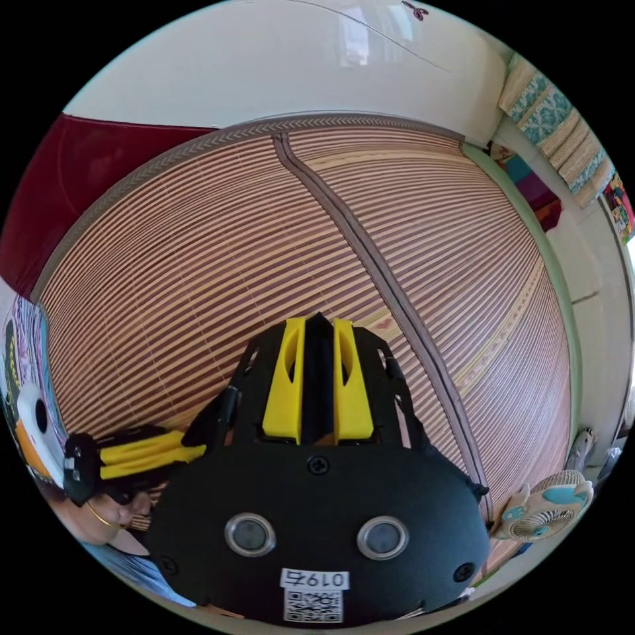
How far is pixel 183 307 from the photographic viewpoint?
0.733 feet

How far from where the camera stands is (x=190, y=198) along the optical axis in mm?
264

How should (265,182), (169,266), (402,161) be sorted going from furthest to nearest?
(402,161) → (265,182) → (169,266)

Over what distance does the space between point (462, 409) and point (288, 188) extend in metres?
0.488

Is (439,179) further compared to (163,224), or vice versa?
(439,179)

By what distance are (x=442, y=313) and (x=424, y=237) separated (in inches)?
5.61

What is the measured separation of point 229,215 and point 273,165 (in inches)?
6.23

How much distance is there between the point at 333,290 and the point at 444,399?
0.242 metres

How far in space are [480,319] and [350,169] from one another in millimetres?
390

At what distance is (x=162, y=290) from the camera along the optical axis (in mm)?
224

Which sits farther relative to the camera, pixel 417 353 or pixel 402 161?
pixel 402 161

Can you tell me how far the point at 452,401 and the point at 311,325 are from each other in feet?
0.846

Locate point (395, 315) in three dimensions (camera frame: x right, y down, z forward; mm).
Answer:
(113, -5, 248)

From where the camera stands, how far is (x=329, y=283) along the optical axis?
251mm

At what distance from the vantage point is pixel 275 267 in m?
0.249

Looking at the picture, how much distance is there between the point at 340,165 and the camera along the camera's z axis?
0.310m

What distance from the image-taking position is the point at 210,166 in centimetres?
26.6

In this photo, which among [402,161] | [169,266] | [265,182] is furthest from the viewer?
[402,161]

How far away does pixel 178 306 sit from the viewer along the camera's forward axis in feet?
0.730

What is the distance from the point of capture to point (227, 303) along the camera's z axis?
0.761ft

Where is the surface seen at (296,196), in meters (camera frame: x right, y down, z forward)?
(-0.033, -0.213, 0.281)

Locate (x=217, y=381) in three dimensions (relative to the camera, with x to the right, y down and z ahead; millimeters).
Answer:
(-125, 78, 209)

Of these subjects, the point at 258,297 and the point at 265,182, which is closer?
the point at 258,297
